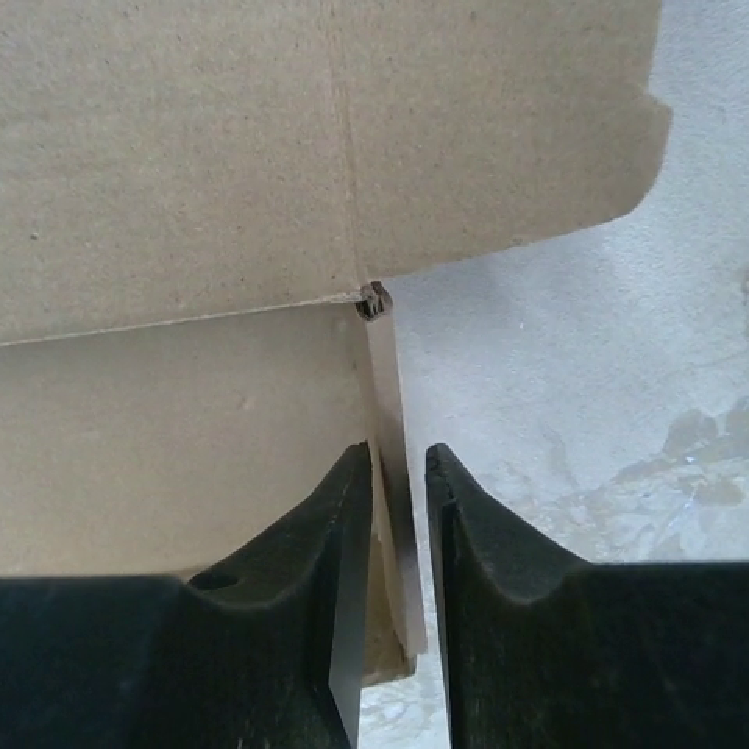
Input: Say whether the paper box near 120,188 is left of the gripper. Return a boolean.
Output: true
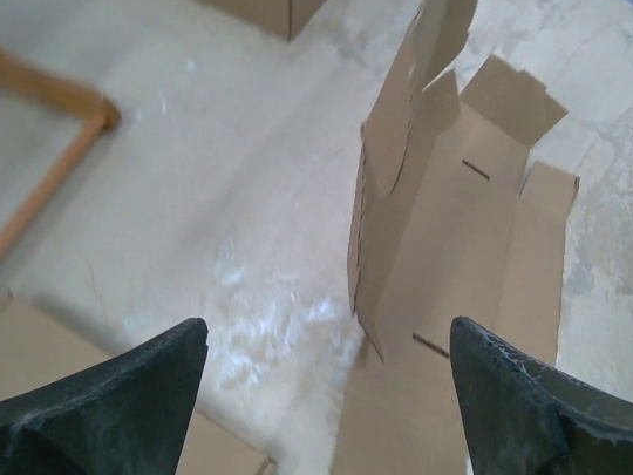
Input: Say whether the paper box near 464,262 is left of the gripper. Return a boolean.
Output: false
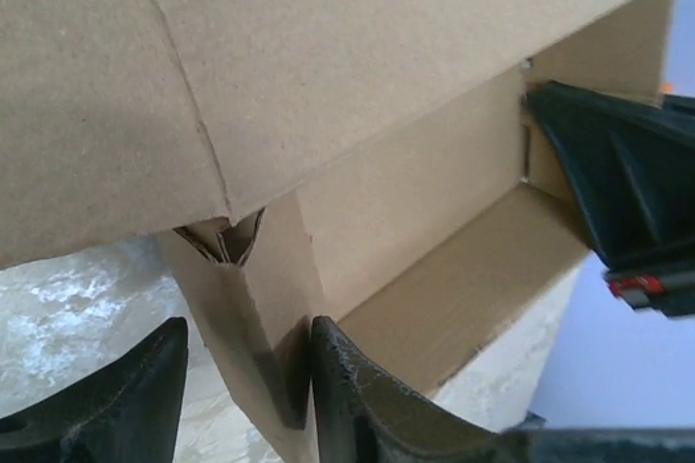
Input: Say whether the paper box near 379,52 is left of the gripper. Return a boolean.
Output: false
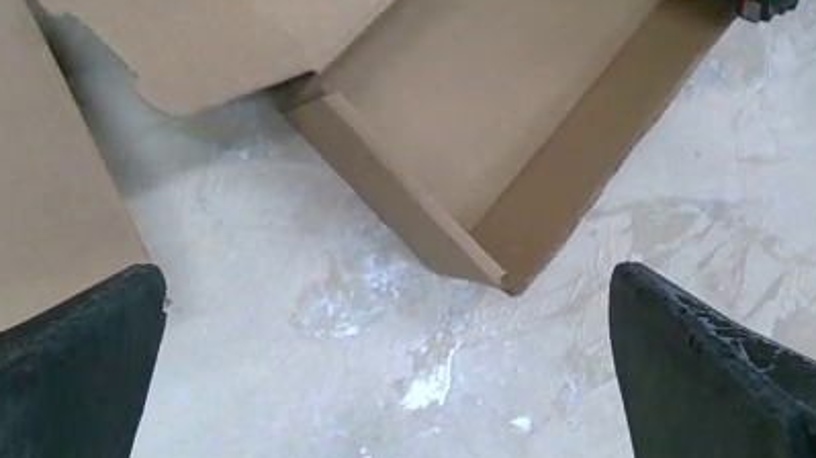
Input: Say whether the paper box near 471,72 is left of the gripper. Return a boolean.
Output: false
